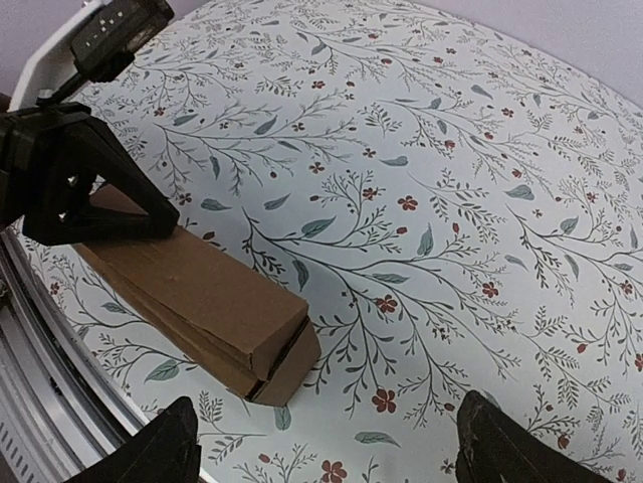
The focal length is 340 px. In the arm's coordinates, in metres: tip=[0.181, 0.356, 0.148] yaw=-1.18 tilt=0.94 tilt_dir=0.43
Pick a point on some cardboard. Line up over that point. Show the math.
Cardboard: pixel (233, 321)
Going straight down, the gripper lands at: (338, 414)
Gap right in the picture ≈ -0.043 m
Gap up in the picture ≈ 0.042 m
Picture right, in the arm's axes = (cos(yaw), sin(yaw)) = (cos(-1.18), sin(-1.18)) = (0.381, -0.925)
Picture up, in the arm's axes = (-sin(yaw), cos(yaw)) = (0.925, 0.381)
Move = gap right · picture right + gap up · picture up = -0.043 · (0.381, -0.925) + 0.042 · (0.925, 0.381) = (0.022, 0.056) m
New position = tip + move = (0.181, 0.356) + (0.022, 0.056) = (0.203, 0.412) m
Length of the move = √(0.022² + 0.056²) = 0.060 m
Lined up before the move (within 0.02 m)? 0.060 ≥ 0.02, so no
